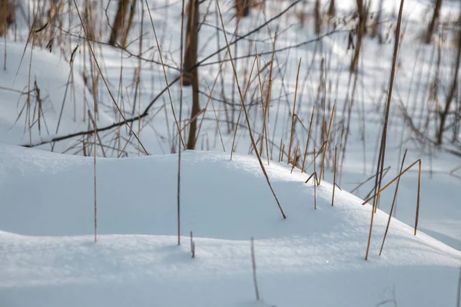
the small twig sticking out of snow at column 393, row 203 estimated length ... 1.1 feet.
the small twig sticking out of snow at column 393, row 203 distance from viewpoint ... 7.0 feet.
